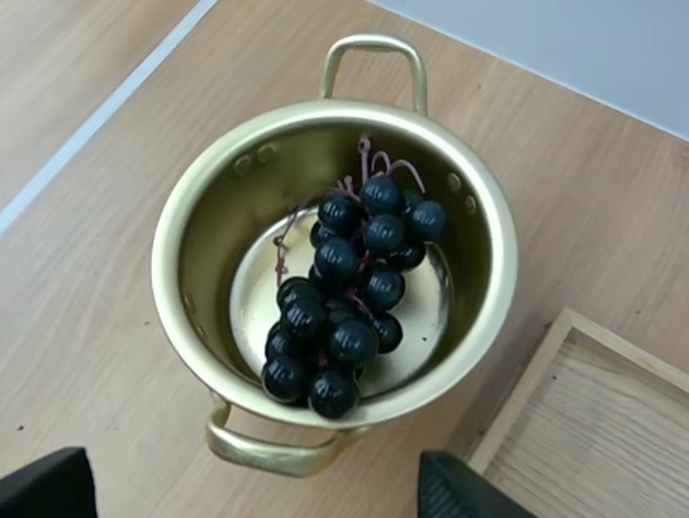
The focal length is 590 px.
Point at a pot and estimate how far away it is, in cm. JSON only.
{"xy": [224, 213], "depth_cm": 30.9}
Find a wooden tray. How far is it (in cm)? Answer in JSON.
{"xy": [623, 452], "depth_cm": 28.2}
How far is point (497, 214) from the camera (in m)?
0.26
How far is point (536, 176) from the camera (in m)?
0.35
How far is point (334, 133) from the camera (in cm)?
30.2
